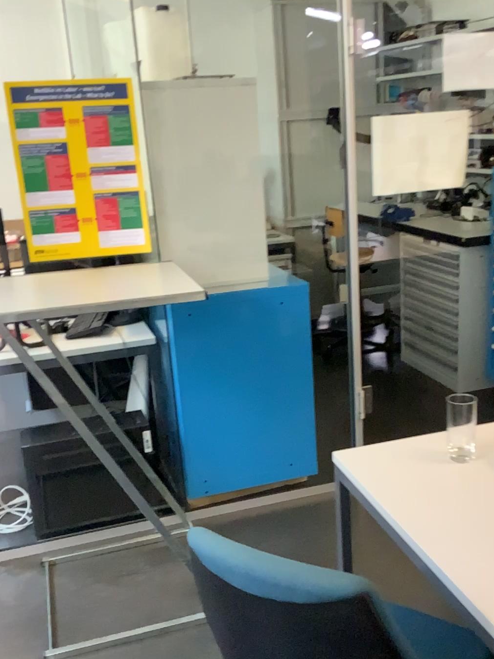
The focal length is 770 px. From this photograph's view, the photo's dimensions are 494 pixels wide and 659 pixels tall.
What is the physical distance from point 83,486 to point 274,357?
93 centimetres

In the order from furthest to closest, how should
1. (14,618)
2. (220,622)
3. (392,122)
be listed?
(392,122) → (14,618) → (220,622)

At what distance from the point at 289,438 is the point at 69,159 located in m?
1.44

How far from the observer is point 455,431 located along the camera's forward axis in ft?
6.54

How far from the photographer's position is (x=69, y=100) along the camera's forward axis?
8.91 ft

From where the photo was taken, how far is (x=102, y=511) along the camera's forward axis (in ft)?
10.2

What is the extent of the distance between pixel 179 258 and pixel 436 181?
1.09 metres

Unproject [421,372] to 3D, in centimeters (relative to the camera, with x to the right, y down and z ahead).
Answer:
(108, 26, 472)

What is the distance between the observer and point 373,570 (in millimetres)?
2882

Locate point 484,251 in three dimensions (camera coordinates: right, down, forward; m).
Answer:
(1.30, -0.43, 4.20)

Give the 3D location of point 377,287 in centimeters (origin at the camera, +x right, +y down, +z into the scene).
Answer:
(82, -26, 486)

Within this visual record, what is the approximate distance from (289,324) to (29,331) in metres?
1.04

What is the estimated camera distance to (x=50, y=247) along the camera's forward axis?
2.79m

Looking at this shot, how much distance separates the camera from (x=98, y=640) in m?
2.44

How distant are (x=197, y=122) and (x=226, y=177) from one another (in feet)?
0.75

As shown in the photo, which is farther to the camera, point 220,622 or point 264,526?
point 264,526

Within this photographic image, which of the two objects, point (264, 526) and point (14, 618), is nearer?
point (14, 618)

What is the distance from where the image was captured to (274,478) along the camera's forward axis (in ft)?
10.9

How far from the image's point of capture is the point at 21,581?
2841mm

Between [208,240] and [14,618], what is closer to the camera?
[14,618]

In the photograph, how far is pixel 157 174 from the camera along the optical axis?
9.45ft

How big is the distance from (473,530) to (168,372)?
67.2 inches

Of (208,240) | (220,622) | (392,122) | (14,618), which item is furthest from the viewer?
(392,122)
